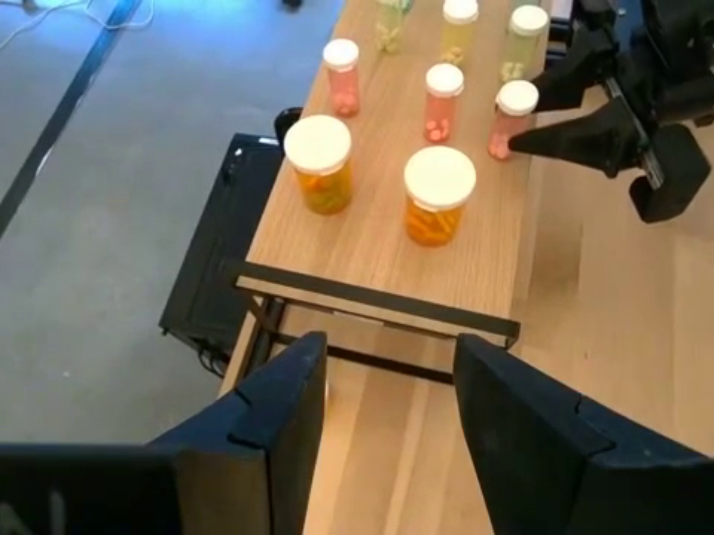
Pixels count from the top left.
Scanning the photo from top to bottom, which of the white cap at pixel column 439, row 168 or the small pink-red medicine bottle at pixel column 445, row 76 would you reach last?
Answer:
the white cap
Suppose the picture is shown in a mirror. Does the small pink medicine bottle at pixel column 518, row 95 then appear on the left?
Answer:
yes
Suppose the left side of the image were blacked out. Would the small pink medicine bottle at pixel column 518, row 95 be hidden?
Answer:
no
